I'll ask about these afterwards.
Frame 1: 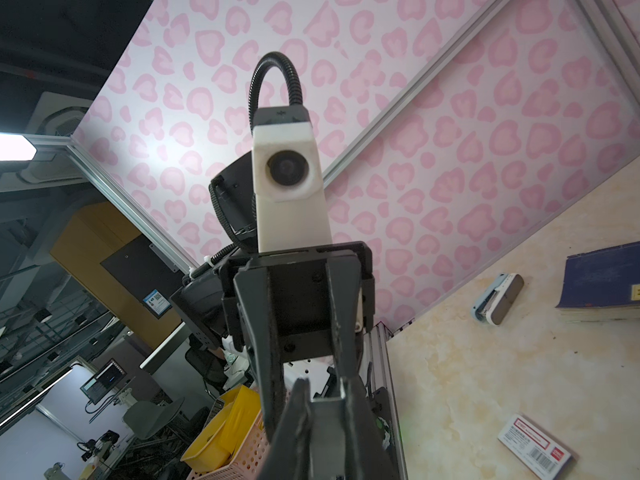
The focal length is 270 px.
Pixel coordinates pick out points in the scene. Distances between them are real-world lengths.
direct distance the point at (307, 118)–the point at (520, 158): 674 mm
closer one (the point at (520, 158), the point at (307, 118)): the point at (307, 118)
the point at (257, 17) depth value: 611 mm
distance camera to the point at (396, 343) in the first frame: 653 mm
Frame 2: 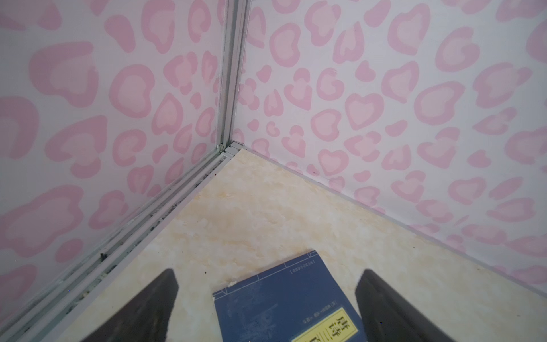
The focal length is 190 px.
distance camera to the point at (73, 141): 231 mm
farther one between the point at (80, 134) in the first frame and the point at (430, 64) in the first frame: the point at (80, 134) in the first frame
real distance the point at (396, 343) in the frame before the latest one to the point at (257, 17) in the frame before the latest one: 778 mm
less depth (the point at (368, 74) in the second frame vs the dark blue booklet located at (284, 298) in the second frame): the dark blue booklet located at (284, 298) in the second frame
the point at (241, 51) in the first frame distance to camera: 635 mm
